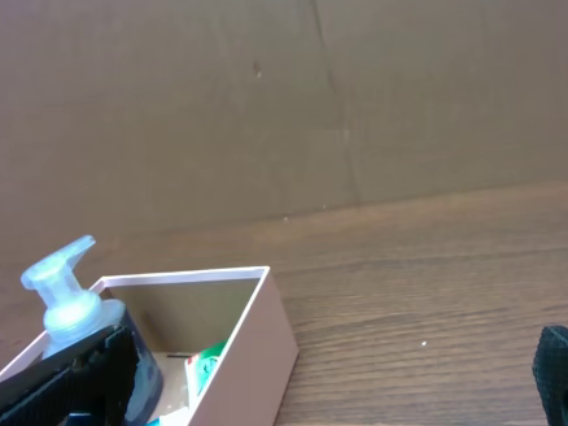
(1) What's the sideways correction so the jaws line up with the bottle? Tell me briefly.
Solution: For the bottle: 19.9 centimeters left.
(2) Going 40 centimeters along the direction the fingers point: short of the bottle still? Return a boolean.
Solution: False
